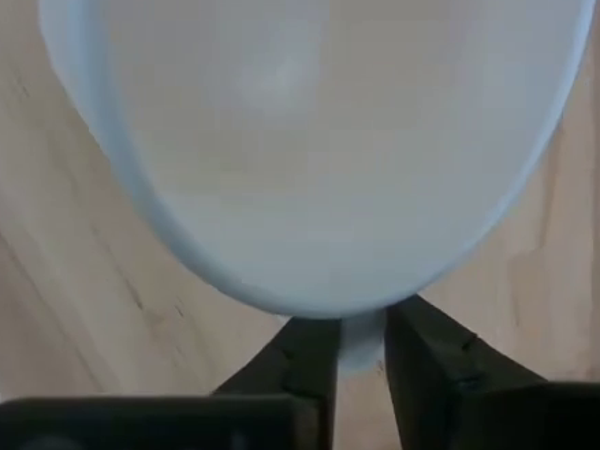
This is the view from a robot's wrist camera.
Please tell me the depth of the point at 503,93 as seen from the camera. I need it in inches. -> 3.3 inches
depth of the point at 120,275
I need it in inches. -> 6.7 inches
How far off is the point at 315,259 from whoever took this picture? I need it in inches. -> 3.3 inches
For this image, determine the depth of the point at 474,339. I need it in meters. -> 0.075 meters
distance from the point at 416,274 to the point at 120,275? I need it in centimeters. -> 12.5 centimeters
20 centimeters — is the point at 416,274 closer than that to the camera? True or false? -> true
